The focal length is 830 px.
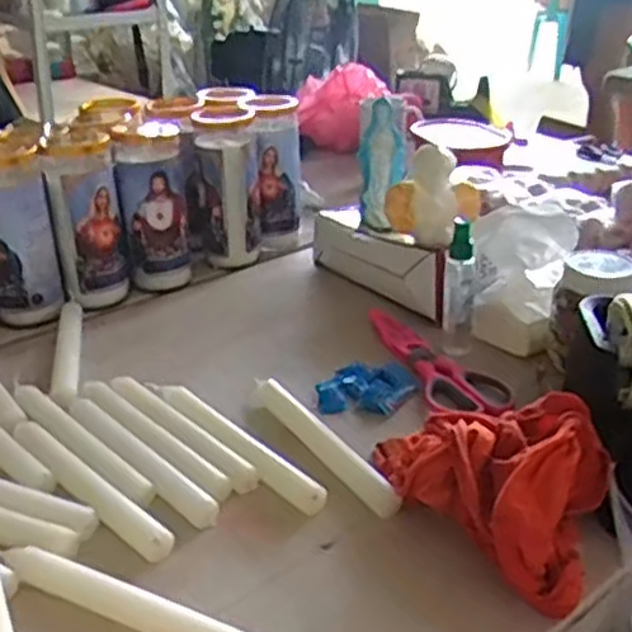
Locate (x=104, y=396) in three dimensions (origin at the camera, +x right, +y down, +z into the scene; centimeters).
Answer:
(-18.5, 7.1, 73.6)

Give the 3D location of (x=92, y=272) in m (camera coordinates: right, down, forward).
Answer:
(-0.249, -0.049, 0.933)

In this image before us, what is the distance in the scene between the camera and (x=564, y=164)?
1645 mm

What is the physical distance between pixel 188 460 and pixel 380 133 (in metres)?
0.512

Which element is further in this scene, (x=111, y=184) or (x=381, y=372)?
(x=111, y=184)

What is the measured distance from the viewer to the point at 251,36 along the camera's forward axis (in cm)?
233.1

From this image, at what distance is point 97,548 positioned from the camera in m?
0.566

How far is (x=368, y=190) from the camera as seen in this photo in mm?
1002

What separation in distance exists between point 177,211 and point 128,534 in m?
0.475

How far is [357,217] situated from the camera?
100.4 centimetres

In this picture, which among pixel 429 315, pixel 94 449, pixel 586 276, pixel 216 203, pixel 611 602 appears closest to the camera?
pixel 611 602

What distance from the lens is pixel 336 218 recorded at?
3.376ft

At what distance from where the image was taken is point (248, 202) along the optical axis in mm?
1044

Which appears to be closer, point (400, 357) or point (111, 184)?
point (400, 357)

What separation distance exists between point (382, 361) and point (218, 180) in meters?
0.336

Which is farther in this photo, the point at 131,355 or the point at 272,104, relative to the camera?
the point at 272,104

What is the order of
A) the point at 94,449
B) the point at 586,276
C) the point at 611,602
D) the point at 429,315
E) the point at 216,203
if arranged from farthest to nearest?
the point at 216,203
the point at 429,315
the point at 586,276
the point at 94,449
the point at 611,602

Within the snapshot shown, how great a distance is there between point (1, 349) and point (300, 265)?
375mm

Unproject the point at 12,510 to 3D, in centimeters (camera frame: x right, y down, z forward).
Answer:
(-21.3, 13.7, 59.2)

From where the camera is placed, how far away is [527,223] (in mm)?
864

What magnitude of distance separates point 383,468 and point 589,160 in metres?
1.109

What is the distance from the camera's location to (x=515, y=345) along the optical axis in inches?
32.22

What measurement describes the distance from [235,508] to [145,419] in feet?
0.418
